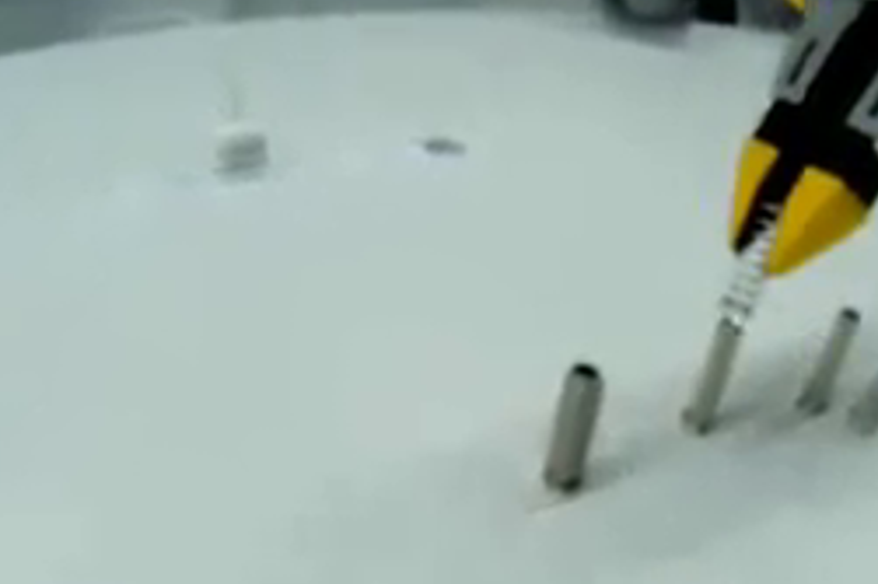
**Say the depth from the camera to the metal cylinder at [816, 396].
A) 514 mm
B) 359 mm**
B) 359 mm

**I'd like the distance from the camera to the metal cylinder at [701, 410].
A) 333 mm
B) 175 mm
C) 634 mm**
A) 333 mm

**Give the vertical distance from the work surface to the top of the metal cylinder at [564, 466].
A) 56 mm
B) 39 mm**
A) 56 mm

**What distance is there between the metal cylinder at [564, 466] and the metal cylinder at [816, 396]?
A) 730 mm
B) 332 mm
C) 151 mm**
C) 151 mm

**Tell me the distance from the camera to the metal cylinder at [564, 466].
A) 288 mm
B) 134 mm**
A) 288 mm

